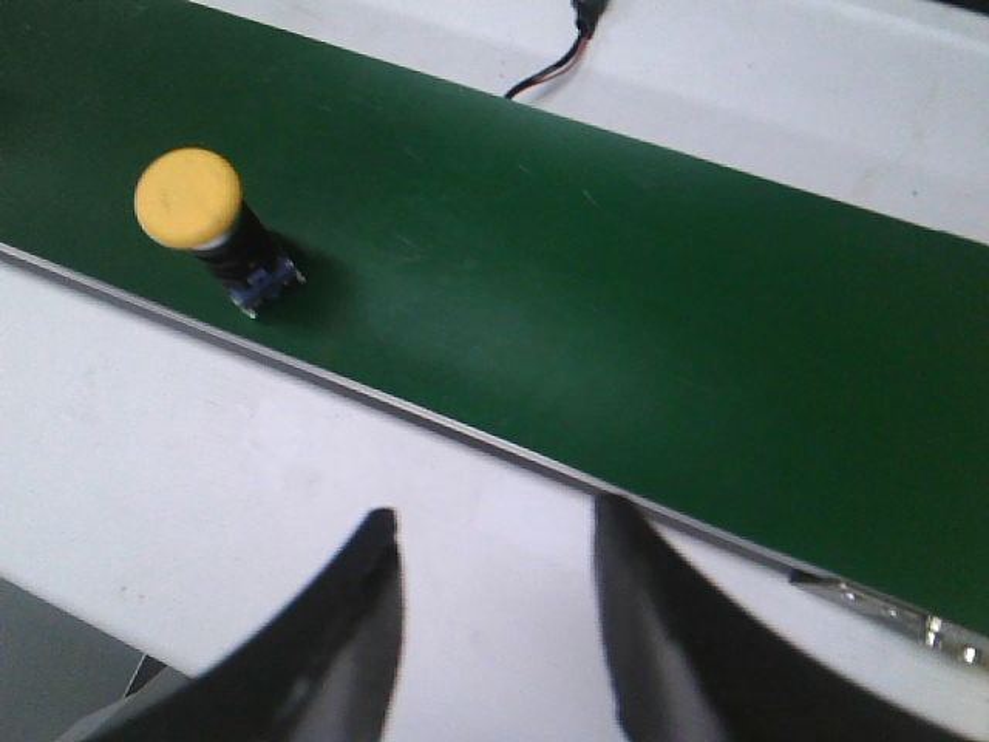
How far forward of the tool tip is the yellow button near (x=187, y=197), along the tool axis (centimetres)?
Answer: 15.8
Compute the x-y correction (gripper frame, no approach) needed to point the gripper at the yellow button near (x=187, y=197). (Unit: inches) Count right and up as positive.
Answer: -4.1, 1.2
